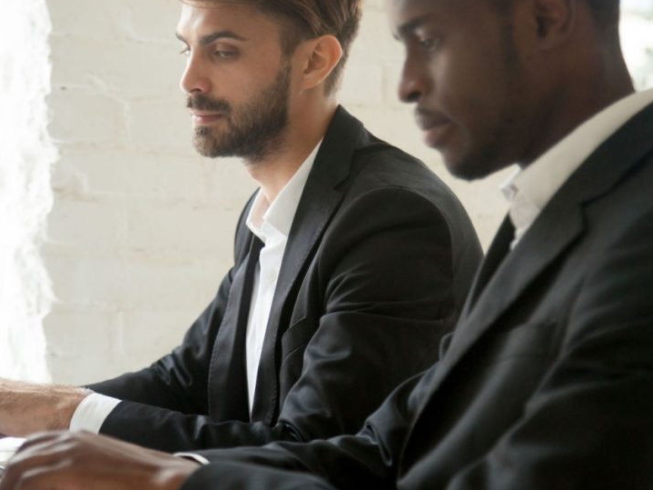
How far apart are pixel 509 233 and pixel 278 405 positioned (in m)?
0.55

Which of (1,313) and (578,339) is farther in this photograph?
(1,313)

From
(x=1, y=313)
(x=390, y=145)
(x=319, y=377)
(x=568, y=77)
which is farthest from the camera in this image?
(x=1, y=313)

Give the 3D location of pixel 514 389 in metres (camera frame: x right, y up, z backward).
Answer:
(0.14, -0.10, -0.84)

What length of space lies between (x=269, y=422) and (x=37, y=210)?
2.32ft

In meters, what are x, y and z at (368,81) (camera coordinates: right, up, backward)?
(0.08, 0.30, -2.11)

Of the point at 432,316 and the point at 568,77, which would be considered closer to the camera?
the point at 568,77

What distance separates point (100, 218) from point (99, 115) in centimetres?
17

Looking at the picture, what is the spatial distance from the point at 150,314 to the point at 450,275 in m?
0.74

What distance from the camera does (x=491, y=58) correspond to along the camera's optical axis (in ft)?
3.12

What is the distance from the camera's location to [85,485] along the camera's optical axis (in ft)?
2.92

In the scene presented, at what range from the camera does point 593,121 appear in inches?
36.2

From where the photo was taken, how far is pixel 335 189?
152cm

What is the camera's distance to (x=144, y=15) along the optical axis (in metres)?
1.98

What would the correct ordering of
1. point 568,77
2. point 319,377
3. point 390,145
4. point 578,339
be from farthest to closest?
point 390,145, point 319,377, point 568,77, point 578,339

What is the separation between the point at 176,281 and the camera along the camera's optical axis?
6.59 ft

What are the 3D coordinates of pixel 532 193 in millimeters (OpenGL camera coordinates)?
(166, 42, -936)

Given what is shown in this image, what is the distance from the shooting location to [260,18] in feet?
5.51

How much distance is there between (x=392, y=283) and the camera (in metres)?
1.37

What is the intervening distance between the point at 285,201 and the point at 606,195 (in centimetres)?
80

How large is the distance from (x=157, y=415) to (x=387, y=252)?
13.1 inches

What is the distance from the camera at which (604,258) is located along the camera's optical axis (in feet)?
2.65

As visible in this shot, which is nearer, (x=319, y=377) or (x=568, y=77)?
(x=568, y=77)
